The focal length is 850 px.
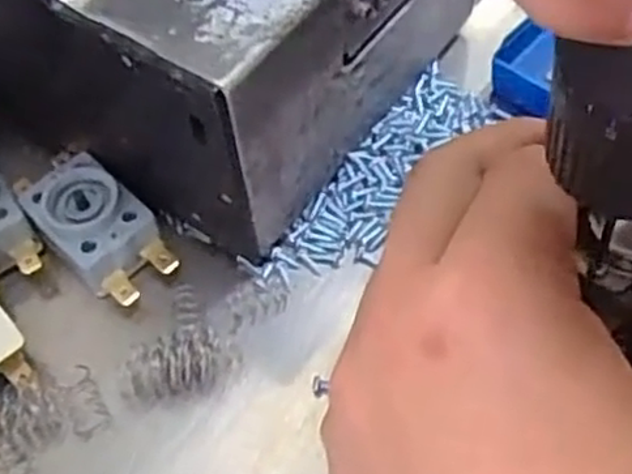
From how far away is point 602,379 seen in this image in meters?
0.156

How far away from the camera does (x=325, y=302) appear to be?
0.250 m

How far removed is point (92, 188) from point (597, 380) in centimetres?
15.7

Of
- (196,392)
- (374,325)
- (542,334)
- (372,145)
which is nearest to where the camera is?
(542,334)

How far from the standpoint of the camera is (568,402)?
0.153m

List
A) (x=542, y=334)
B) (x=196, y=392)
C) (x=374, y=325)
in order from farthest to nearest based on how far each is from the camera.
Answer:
(x=196, y=392) → (x=374, y=325) → (x=542, y=334)

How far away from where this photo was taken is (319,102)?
0.755ft

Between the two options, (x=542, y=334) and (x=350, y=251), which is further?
(x=350, y=251)

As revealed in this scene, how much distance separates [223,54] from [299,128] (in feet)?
0.132

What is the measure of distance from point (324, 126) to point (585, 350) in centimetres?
10.8

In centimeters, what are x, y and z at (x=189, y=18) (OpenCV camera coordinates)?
(-3.0, -5.2, 20.1)

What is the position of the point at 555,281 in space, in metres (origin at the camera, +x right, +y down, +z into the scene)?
(0.045, 0.008, 0.160)

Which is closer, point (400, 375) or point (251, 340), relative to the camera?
point (400, 375)

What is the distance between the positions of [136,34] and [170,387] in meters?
0.095

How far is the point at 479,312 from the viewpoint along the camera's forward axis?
0.159 m

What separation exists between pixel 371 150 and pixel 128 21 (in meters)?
0.097

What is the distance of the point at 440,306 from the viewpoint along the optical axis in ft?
0.535

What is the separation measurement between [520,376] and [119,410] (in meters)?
0.121

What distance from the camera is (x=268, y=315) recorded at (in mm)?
246

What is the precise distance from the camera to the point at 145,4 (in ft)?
0.670

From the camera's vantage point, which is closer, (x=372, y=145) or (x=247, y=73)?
(x=247, y=73)

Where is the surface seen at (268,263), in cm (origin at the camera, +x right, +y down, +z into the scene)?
(-1.4, 0.8, 25.3)

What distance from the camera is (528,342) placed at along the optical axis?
0.156 metres
